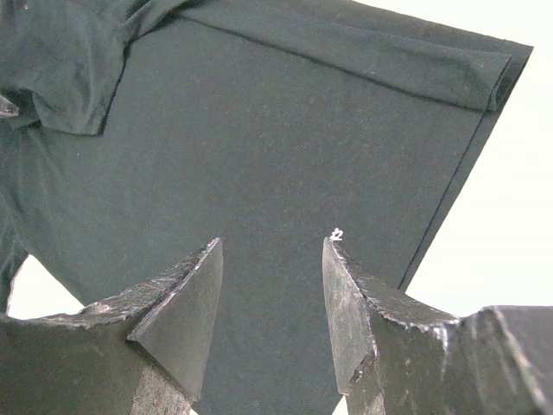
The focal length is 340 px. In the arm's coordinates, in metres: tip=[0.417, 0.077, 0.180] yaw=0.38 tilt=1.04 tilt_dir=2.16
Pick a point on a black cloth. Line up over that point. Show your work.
Black cloth: pixel (270, 125)
Spot straight below the gripper: (341, 248)
Gap right in the picture ≈ -0.068 m
Gap up in the picture ≈ 0.121 m
Picture right, in the arm's axes = (cos(yaw), sin(yaw)) = (cos(0.38), sin(0.38)) = (0.929, 0.371)
Picture up, in the arm's axes = (-sin(yaw), cos(yaw)) = (-0.371, 0.929)
Move = gap right · picture right + gap up · picture up = -0.068 · (0.929, 0.371) + 0.121 · (-0.371, 0.929) = (-0.108, 0.087) m
New position = tip + move = (0.417, 0.077) + (-0.108, 0.087) = (0.309, 0.164) m
Length of the move = √((-0.108)² + 0.087²) = 0.139 m
Lined up before the move (within 0.02 m)? 0.139 ≥ 0.02, so no
